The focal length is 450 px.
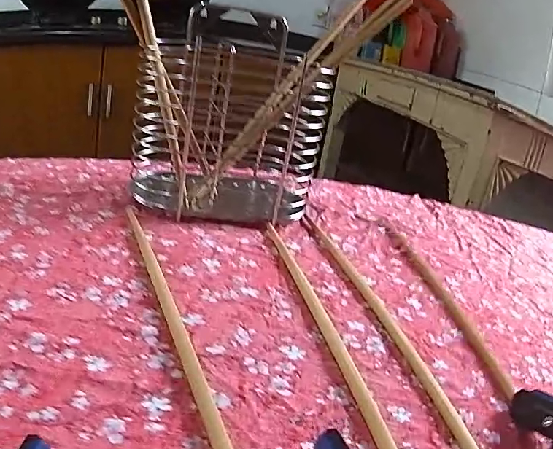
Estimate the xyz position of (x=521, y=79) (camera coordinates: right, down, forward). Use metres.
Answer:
(1.047, -0.654, 1.638)

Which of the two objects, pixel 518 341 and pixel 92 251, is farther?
pixel 518 341

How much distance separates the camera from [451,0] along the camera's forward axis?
200.2 cm

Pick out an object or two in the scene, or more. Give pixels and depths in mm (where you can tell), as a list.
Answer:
- wire holder (225,136)
- pale wooden side table (514,140): 887 mm

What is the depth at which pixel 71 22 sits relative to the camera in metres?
1.387

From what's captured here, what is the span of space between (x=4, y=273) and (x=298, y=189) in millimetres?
231

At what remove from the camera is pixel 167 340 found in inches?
8.03

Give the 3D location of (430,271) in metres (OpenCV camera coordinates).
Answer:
(0.128, 0.033, 0.359)

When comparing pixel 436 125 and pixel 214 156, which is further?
pixel 436 125

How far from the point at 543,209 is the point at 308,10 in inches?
52.36

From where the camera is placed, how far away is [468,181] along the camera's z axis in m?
0.919

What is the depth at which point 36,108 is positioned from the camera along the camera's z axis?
126.0 cm

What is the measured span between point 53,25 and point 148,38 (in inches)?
53.09

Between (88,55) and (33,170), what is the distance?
41.52 inches

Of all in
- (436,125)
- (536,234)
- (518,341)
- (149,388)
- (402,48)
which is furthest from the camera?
(402,48)

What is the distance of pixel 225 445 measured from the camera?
148 mm

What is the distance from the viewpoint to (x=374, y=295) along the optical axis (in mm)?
286

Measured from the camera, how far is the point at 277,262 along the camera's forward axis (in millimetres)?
309
